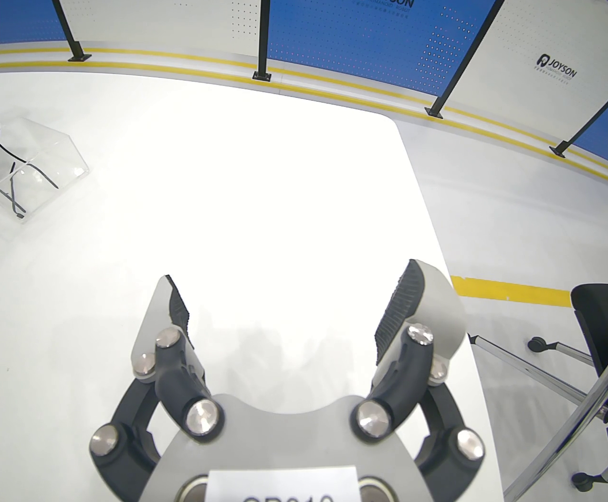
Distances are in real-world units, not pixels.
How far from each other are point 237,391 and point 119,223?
0.194 meters

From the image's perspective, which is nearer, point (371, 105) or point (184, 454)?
point (184, 454)

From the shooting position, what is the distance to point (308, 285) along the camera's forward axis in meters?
0.214

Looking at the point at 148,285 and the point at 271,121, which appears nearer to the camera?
the point at 148,285

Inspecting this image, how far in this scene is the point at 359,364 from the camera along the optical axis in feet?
0.598

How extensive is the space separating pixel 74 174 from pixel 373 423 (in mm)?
360

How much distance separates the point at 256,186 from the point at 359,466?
10.38 inches

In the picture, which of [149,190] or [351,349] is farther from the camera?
[149,190]

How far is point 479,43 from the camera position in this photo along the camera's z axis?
1606 millimetres

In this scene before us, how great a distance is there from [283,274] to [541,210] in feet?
7.161

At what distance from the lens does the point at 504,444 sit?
817mm

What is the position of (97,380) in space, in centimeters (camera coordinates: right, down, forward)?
(-14.2, 9.0, 14.9)

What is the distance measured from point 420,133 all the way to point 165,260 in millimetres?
2096

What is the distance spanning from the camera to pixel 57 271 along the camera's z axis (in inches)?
7.23

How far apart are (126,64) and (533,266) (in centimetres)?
277.0

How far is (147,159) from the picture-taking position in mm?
271

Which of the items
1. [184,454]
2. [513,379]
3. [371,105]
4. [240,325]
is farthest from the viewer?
[371,105]

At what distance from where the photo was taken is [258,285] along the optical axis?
0.206m

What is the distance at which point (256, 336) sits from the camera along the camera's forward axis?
0.183 meters

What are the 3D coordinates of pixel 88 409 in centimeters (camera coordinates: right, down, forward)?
(-14.2, 10.5, 13.9)

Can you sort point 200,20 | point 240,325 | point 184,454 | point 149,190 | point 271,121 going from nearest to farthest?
point 184,454 → point 240,325 → point 149,190 → point 271,121 → point 200,20

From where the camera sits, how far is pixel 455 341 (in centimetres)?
8.1

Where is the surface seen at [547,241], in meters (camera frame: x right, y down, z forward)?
(1.535, -0.057, 1.394)
